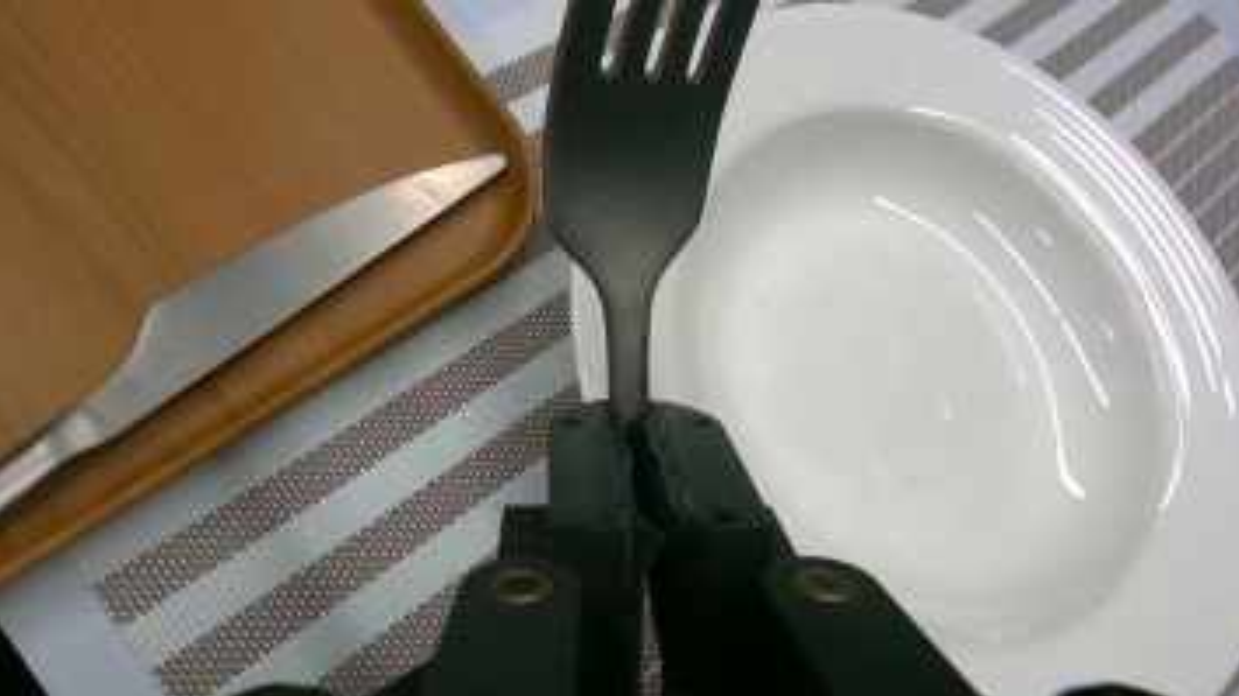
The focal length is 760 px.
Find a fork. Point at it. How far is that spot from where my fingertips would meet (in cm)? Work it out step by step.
Where the fingertips would meet: pixel (625, 463), depth: about 11.2 cm
Fork: pixel (635, 110), depth: about 10.2 cm
Forward = object depth - fingertip depth = 10.2 - 11.2 = -1.0 cm
Right of the fingertips: about 0.1 cm
Down from the fingertips: about -4.8 cm
Straight-line distance = sqrt(forward^2 + right^2 + down^2) = sqrt((-1.0)^2 + 0.1^2 + (-4.8)^2) = 4.9 cm
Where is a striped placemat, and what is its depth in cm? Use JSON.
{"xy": [271, 578], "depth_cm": 17.2}
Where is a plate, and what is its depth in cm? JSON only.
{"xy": [950, 323], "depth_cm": 23.4}
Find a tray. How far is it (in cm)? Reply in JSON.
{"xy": [78, 145], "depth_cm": 18.2}
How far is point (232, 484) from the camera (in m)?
0.174
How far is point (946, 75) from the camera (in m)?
0.226
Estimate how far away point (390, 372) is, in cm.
19.1
